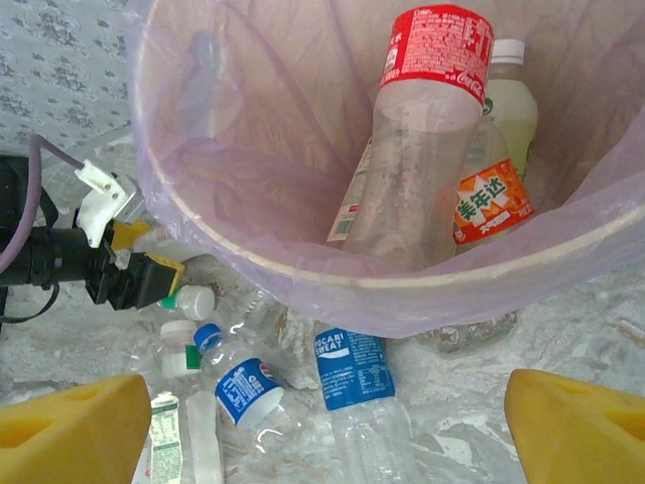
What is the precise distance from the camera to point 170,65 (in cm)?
20.5

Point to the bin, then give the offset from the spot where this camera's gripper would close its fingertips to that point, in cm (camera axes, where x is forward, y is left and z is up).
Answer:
(302, 263), offset (3.9, 0.8, 2.8)

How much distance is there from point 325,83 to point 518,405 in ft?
0.988

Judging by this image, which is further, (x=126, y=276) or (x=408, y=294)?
(x=126, y=276)

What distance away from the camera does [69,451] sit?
66 millimetres

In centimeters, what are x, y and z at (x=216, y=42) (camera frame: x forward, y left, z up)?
(23.6, 6.5, 12.1)

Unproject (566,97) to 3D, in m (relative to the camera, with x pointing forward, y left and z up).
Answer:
(0.305, -0.190, 0.114)

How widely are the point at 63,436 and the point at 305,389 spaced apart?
37.5 centimetres

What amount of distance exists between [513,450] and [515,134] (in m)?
0.267

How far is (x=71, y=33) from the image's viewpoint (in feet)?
1.686

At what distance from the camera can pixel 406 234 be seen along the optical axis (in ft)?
0.682

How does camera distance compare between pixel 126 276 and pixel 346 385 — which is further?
pixel 126 276

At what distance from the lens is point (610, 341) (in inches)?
13.31

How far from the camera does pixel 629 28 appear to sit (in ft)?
0.751

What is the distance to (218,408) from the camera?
447 millimetres

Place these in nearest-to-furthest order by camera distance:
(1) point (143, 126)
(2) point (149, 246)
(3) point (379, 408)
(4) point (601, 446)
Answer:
1. (4) point (601, 446)
2. (1) point (143, 126)
3. (3) point (379, 408)
4. (2) point (149, 246)

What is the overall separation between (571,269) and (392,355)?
0.301 meters

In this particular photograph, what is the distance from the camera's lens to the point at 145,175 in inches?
6.61
